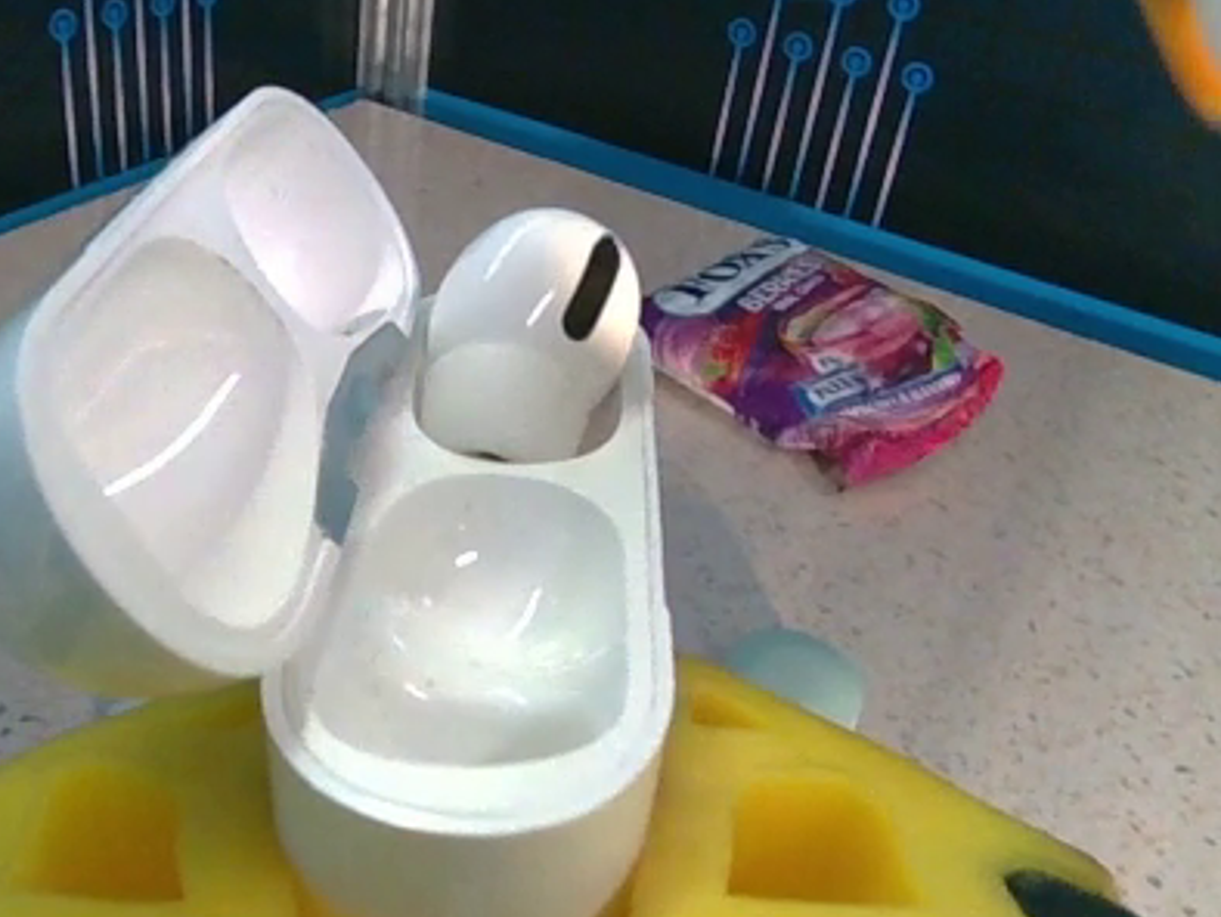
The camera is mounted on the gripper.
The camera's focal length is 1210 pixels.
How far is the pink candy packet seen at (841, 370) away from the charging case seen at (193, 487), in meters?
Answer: About 0.48 m.
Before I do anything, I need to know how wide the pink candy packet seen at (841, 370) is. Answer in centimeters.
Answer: Just about 13 cm.
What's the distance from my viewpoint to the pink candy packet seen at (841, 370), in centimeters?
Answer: Approximately 50 cm.
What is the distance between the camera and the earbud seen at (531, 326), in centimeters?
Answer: Approximately 9 cm.
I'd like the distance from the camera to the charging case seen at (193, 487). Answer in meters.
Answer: 0.06 m, roughly.
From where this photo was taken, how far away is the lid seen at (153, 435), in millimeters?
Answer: Somewhere near 61 mm.
